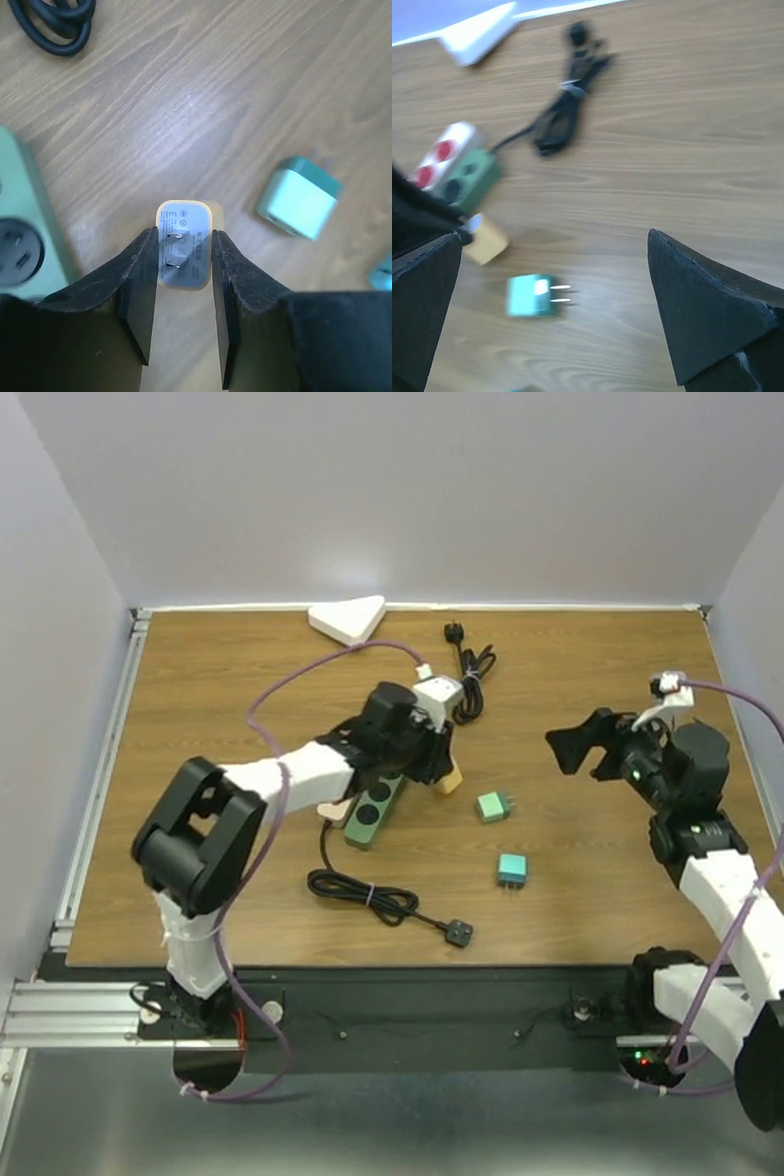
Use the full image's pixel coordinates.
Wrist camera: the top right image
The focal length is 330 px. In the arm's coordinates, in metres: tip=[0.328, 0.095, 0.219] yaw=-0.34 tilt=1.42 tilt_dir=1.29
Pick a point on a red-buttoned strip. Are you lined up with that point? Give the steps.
Red-buttoned strip: pixel (441, 153)
Spot straight below the gripper: (642, 314)
Gap right in the picture ≈ -0.241 m
Gap up in the picture ≈ 0.230 m
Picture right, in the arm's axes = (cos(yaw), sin(yaw)) = (cos(-0.34), sin(-0.34)) = (0.943, -0.333)
Picture up, in the arm's axes = (-sin(yaw), cos(yaw)) = (0.333, 0.943)
Move = gap right · picture right + gap up · picture up = -0.241 · (0.943, -0.333) + 0.230 · (0.333, 0.943) = (-0.151, 0.297) m
Target = tip + move = (0.328, 0.095) + (-0.151, 0.297) = (0.177, 0.392) m
Length of the move = √((-0.151)² + 0.297²) = 0.333 m
Lined up (within 0.02 m)? 0.333 ≥ 0.02, so no
